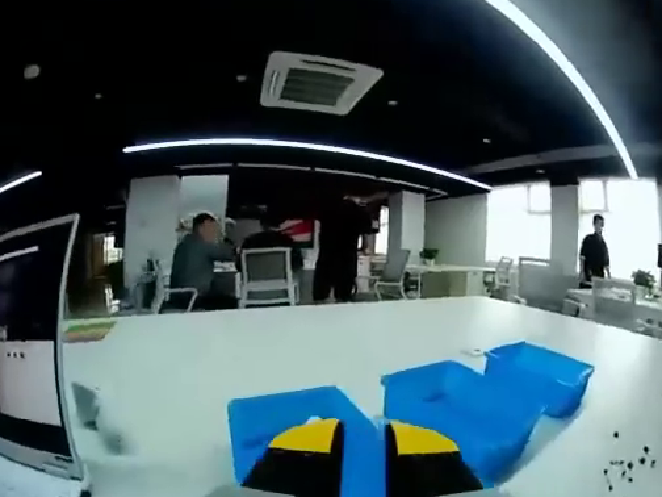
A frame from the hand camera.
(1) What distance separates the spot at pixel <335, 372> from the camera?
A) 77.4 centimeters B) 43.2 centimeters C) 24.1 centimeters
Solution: B) 43.2 centimeters
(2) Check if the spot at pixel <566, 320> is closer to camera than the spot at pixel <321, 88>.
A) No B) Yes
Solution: B) Yes
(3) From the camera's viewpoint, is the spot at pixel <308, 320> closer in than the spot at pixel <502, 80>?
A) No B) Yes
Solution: B) Yes
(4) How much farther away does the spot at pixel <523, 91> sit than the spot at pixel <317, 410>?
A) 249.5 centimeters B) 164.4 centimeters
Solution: B) 164.4 centimeters
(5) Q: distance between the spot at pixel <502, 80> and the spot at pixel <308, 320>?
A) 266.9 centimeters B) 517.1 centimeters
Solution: A) 266.9 centimeters
